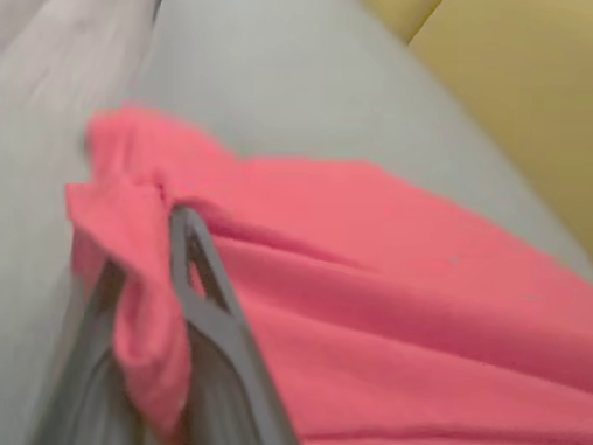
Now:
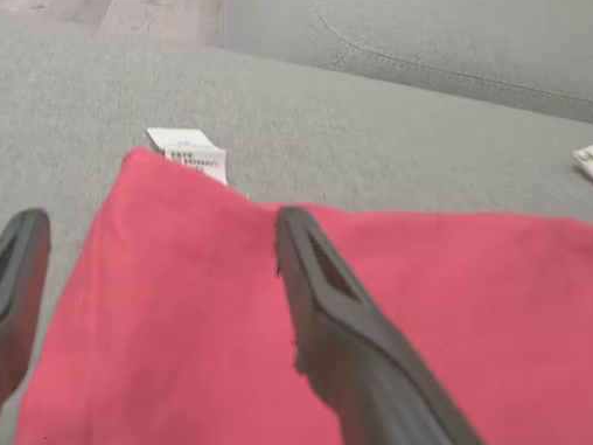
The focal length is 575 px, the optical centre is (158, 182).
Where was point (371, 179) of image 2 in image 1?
hidden
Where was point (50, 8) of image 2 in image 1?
out of view
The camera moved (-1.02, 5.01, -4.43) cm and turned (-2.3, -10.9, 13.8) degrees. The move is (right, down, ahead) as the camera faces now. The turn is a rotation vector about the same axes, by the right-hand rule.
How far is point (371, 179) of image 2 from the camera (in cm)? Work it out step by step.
Match in image 1: hidden, so can't triangulate
Depth ≈ 24.7 cm
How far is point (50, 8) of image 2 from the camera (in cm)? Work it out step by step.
Match in image 1: out of view, so can't triangulate
Depth ≈ 128.4 cm
